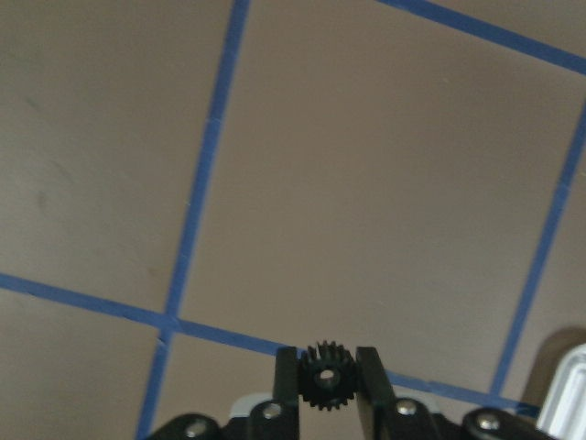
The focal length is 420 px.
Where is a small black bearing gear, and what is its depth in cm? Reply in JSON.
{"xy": [326, 366], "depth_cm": 14.5}
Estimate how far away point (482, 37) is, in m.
0.27
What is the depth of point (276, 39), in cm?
26.1
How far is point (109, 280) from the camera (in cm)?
27.8
